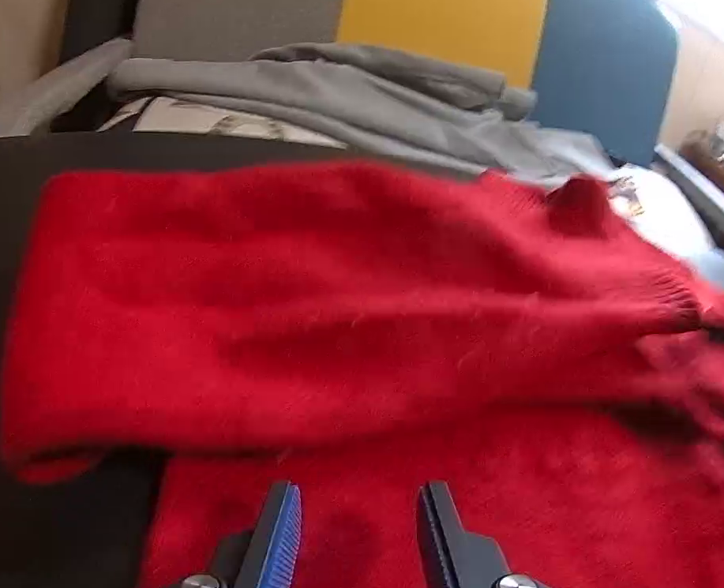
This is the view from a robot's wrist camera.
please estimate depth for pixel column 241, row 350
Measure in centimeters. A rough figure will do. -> 17
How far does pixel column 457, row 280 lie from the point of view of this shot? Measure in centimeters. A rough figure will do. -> 21
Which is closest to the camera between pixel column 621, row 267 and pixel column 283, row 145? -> pixel column 621, row 267
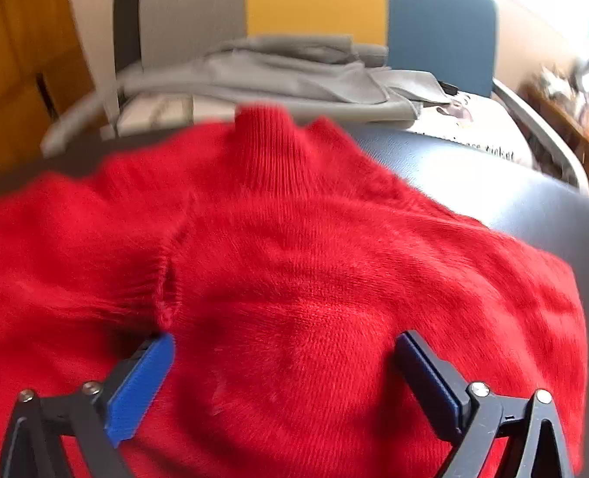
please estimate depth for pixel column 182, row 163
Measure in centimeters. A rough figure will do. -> 19
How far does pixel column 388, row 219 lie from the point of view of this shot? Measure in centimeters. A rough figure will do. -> 15
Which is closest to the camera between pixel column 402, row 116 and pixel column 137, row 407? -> pixel column 137, row 407
